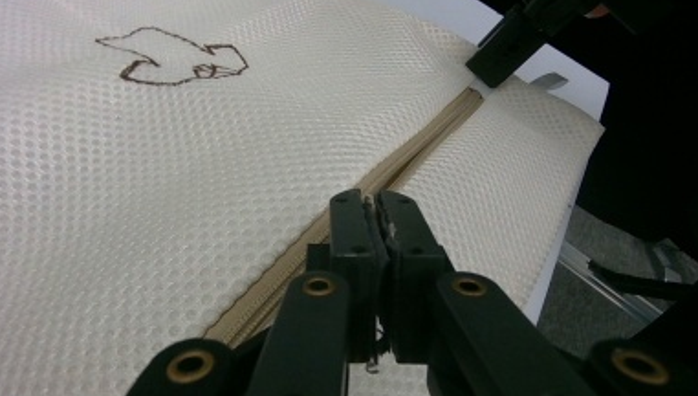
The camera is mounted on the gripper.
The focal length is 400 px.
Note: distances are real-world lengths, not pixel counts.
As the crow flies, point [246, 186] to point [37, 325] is 87 mm.
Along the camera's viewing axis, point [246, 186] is 173 mm out.
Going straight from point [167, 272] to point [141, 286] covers 9 mm.
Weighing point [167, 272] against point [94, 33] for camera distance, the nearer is point [167, 272].
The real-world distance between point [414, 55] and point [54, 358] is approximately 249 mm.
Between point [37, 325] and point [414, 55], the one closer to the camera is point [37, 325].
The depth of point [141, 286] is 124 mm.
